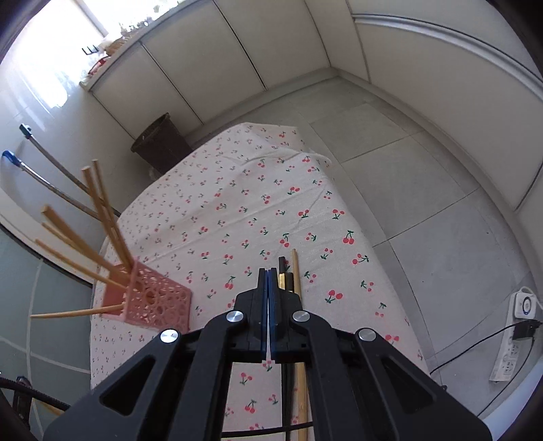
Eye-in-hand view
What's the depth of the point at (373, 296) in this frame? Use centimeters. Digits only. 17.1
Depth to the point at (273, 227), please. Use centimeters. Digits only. 26.4
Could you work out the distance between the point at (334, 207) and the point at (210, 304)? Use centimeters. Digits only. 19.4
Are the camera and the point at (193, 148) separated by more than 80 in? nope
